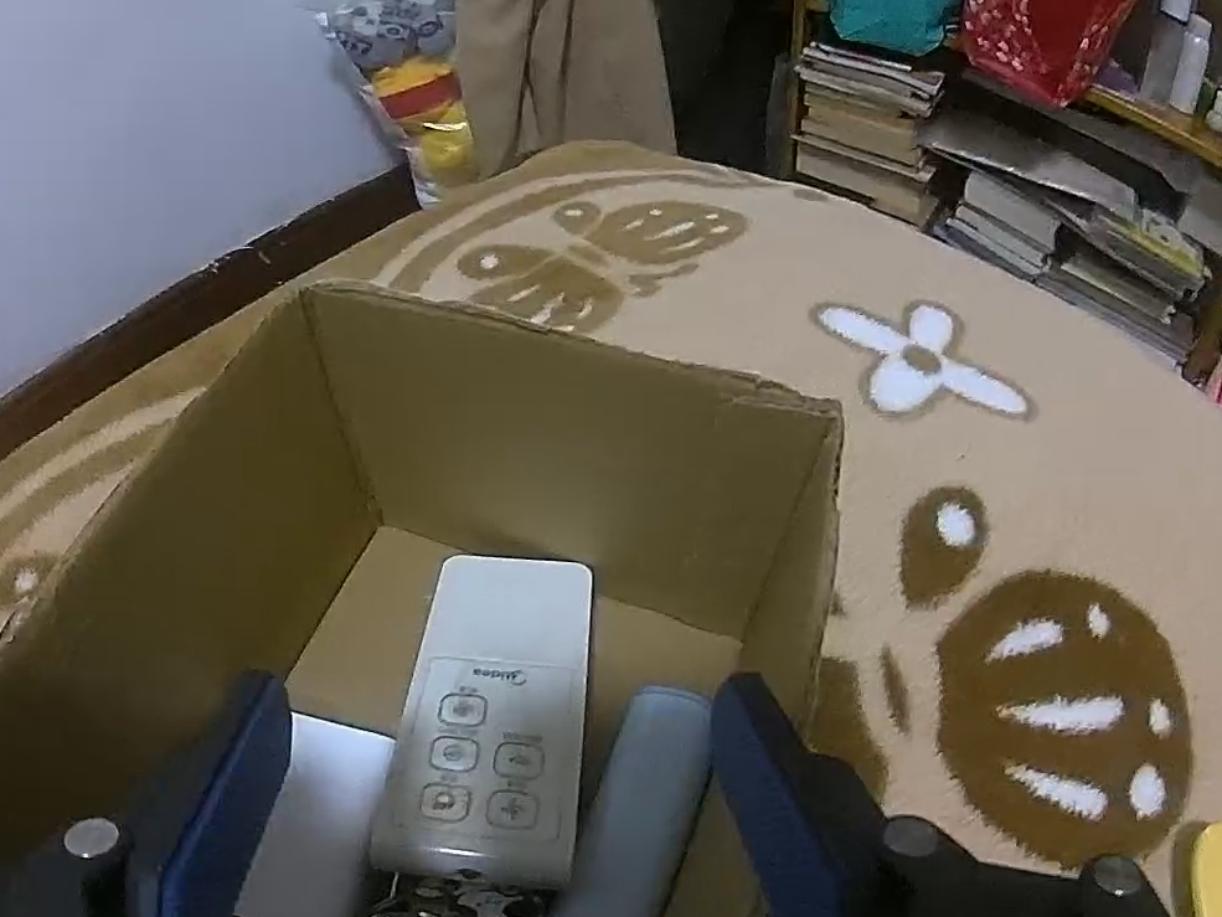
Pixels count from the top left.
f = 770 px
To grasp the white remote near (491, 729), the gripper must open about 5 centimetres.
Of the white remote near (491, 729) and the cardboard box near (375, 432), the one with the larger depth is the cardboard box.
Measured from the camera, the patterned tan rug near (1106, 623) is 21 centimetres away.
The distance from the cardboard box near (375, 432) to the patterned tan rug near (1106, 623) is 27 centimetres.
